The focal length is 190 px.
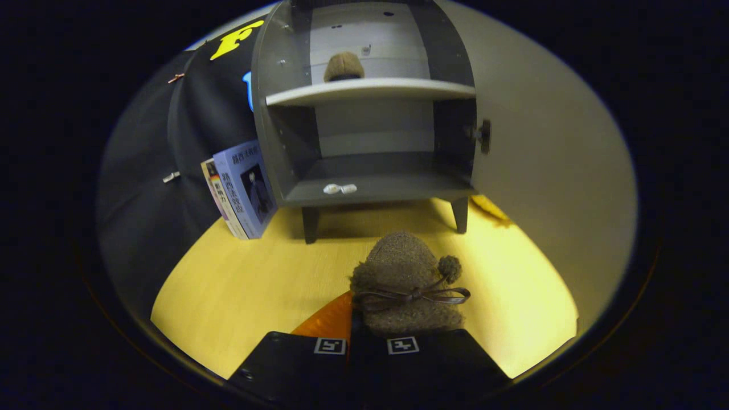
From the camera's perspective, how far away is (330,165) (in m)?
0.40

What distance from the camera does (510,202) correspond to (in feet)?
0.65

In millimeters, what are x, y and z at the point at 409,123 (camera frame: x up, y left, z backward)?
(273, -103, -437)

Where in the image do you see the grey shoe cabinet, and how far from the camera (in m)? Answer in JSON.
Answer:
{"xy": [273, 142], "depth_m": 0.230}

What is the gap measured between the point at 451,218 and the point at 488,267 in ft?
0.51

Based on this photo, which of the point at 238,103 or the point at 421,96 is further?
the point at 238,103

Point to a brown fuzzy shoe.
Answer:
[405, 278]

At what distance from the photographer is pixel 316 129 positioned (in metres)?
0.43

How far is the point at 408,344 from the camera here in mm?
61

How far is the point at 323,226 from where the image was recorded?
39.9 centimetres

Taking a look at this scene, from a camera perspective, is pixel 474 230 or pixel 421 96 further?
pixel 474 230

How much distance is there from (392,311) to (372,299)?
18mm

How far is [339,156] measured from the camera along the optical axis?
1.538 feet

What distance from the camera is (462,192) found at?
0.911ft

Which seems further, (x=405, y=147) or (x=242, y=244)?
(x=405, y=147)

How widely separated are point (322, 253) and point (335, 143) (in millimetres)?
328

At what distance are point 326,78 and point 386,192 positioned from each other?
0.23m

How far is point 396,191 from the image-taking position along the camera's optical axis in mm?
275

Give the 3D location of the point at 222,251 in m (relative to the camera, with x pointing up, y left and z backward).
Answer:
(-0.109, 0.358, -0.339)
